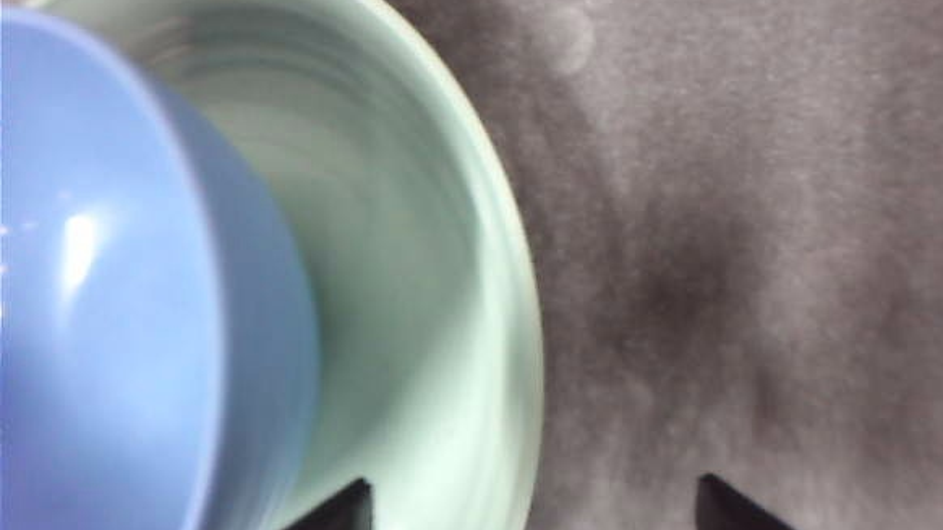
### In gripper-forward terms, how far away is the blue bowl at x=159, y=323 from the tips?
8cm

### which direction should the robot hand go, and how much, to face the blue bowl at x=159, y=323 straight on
10cm to the left and 0cm up

